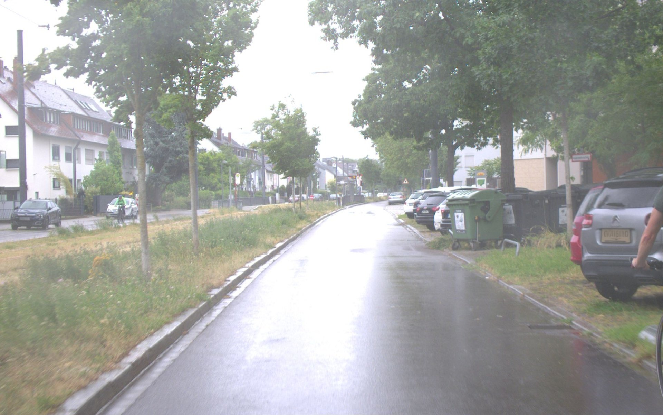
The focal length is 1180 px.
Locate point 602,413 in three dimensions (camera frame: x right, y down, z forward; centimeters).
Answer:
(187, 142, 809)

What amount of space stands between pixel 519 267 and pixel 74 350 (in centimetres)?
1172

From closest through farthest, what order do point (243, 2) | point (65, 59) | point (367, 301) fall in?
point (367, 301), point (65, 59), point (243, 2)

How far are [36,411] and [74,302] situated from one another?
143 inches

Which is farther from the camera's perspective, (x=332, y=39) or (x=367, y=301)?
(x=332, y=39)

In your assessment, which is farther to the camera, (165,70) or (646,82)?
(646,82)

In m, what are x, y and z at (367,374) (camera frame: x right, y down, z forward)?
(0.32, 1.41, 9.83)

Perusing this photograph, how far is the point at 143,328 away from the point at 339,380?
2875 millimetres

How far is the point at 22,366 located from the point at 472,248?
67.2ft

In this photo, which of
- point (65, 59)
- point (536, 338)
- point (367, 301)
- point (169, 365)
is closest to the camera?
point (169, 365)

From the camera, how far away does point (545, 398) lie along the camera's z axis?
28.4 feet

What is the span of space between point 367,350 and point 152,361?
221 cm

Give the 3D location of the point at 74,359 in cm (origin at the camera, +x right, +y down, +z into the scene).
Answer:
(-207, 126, 958)

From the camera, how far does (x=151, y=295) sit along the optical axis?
43.7ft

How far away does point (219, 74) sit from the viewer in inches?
875

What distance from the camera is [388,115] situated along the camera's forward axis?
185ft

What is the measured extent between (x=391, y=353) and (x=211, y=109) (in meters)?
12.8

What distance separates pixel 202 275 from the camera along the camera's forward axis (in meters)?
17.8

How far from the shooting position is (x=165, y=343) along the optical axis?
11095 mm

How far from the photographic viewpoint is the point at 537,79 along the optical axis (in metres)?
22.4

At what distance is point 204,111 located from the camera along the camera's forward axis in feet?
75.5

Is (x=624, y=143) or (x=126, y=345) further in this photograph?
(x=624, y=143)

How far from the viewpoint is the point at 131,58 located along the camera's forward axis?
15.6 metres
